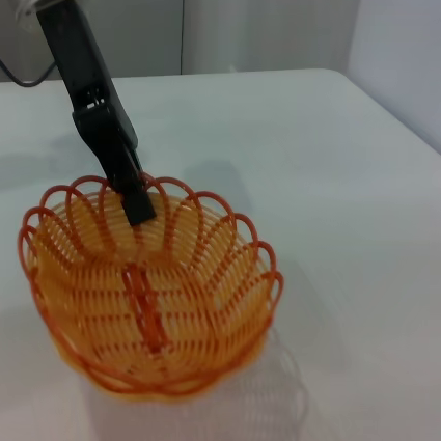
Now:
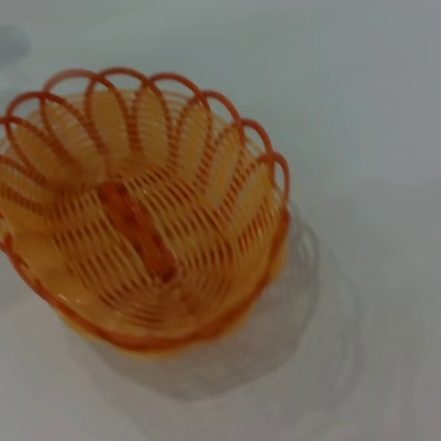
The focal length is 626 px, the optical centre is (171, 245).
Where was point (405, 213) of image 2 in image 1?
[406, 420]
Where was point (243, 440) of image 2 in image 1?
out of view
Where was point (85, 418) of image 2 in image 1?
out of view
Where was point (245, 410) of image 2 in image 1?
out of view
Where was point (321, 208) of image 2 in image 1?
[333, 398]
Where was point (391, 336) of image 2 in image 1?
out of view
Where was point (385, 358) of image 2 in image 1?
out of view
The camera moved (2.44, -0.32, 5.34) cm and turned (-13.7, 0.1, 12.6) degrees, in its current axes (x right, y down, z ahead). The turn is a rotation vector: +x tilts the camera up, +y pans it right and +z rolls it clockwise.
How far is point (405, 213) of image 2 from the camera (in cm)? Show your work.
In image 1: (406, 420)
Lens distortion: small
Corrected for the turn = (406, 420) rotated by (13.7, -0.1, -12.6) degrees = (414, 214)
Parallax in x = 414 - 405 = 9 px, too small to triangulate
Depth: about 33.5 cm
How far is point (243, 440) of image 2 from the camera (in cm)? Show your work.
In image 1: out of view, so can't triangulate
Depth: about 26.3 cm
